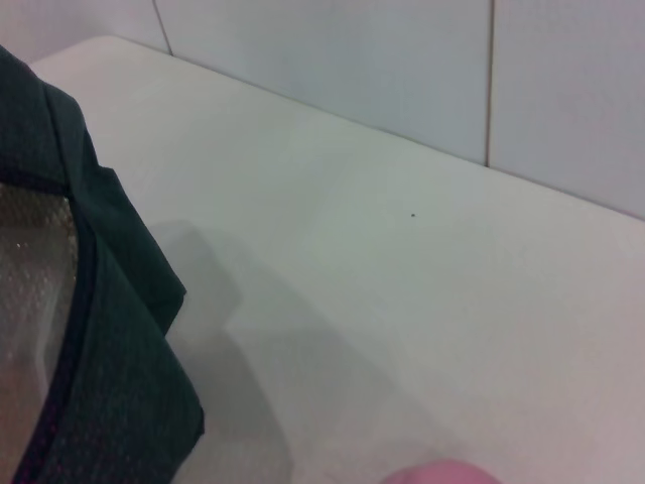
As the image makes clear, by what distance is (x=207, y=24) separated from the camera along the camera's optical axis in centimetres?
54.2

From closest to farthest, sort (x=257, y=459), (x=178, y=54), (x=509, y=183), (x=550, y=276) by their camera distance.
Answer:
(x=257, y=459)
(x=550, y=276)
(x=509, y=183)
(x=178, y=54)

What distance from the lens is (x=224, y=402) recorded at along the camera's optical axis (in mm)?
306

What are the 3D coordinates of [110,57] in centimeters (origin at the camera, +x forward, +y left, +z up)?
(67.3, 23.9, 20.4)

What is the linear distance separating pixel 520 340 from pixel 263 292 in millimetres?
147

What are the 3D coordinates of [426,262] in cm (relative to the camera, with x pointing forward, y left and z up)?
(36.5, -5.8, -1.1)

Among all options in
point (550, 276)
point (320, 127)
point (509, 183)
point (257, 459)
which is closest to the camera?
point (257, 459)

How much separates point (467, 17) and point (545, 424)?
22.8cm

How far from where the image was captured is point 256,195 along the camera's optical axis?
44.0cm

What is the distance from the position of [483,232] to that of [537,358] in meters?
0.10

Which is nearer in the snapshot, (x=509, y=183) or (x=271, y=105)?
(x=509, y=183)

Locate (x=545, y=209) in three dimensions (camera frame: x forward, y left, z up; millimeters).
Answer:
(386, -136, 22)

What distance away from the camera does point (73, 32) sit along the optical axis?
0.75 m

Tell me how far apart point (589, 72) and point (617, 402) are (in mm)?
172

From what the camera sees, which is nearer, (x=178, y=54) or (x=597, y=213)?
(x=597, y=213)

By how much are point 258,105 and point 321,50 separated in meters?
0.10

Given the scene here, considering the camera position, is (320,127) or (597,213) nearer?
(597,213)

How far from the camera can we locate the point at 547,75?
34.7 centimetres

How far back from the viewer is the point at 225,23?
52.1 centimetres

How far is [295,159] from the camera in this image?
466 millimetres

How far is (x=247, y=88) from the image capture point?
560mm

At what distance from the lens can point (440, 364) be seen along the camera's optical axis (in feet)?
1.01

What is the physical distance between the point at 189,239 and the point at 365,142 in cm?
15.3
